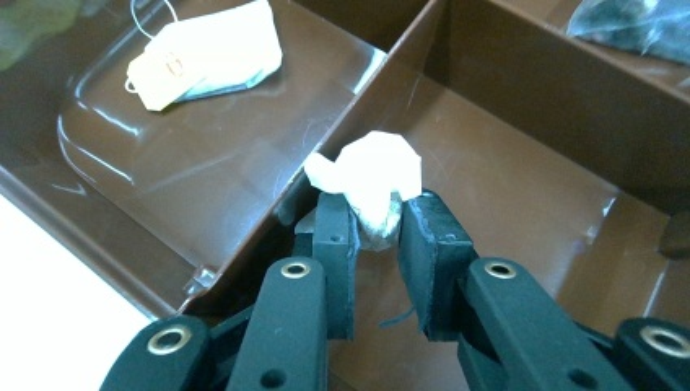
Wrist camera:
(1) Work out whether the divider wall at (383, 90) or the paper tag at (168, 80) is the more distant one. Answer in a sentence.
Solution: From the camera's viewpoint, the farther of the divider wall at (383, 90) and the paper tag at (168, 80) is the paper tag.
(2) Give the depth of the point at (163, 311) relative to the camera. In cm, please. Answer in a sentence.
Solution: The point at (163, 311) is at a depth of 6.6 centimetres.
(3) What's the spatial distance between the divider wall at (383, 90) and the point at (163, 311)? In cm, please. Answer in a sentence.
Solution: Going straight from the divider wall at (383, 90) to the point at (163, 311) covers 8.9 centimetres.
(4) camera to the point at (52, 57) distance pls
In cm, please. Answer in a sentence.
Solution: The distance from the camera to the point at (52, 57) is 13.9 centimetres.
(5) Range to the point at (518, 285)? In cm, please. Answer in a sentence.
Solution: From the lens, the point at (518, 285) is about 6.5 centimetres away.
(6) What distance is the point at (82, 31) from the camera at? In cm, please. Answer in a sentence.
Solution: The depth of the point at (82, 31) is 14.4 centimetres.
